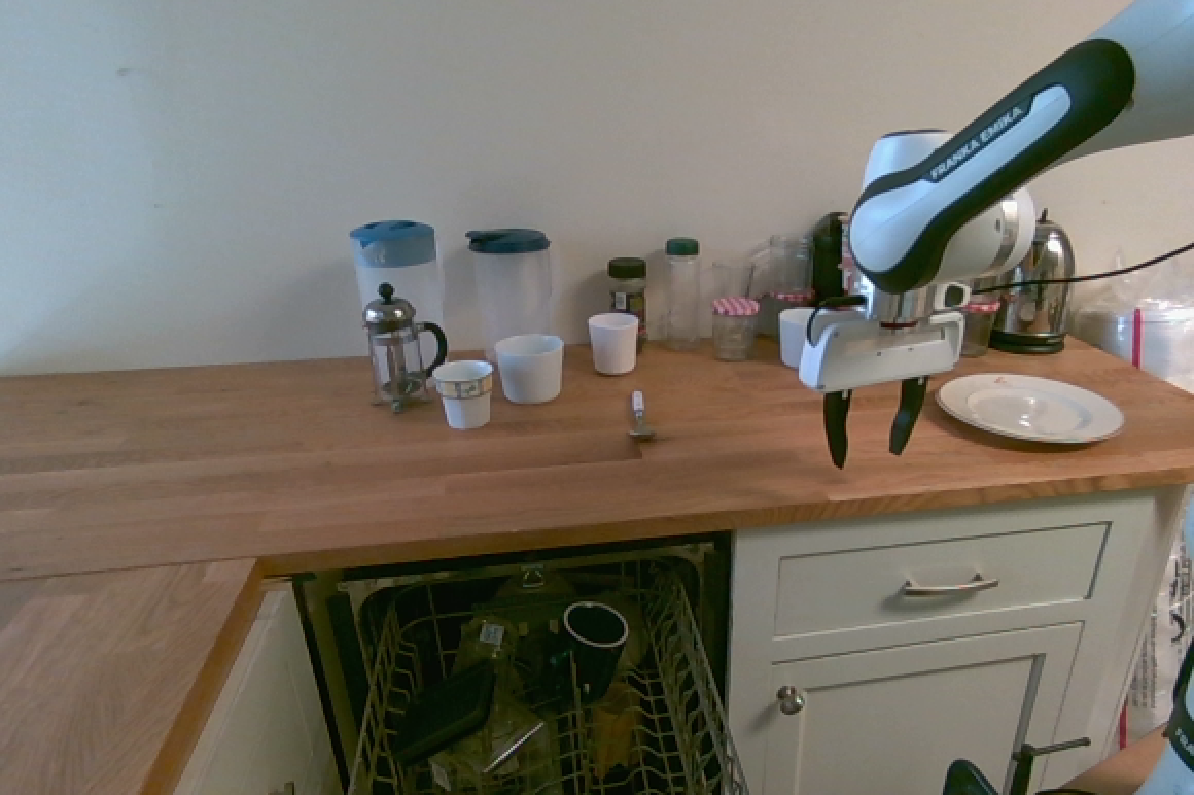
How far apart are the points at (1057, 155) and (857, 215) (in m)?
0.169
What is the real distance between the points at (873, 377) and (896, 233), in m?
0.221
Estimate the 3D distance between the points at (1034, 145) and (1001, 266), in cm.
17.0
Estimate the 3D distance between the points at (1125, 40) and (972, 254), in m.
0.195
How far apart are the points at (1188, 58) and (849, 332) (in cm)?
36.5
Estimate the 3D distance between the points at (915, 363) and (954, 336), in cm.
5.5
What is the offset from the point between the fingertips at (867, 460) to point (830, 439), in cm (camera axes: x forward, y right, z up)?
-3.0, -4.8, 2.4
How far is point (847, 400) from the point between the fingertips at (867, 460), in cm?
9.8
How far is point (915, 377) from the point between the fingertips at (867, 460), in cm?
10.6
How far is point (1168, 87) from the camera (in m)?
0.548
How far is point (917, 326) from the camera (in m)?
0.877
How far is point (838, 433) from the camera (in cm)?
89.4
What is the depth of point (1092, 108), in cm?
56.3
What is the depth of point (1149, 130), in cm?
57.4
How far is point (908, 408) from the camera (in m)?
0.928
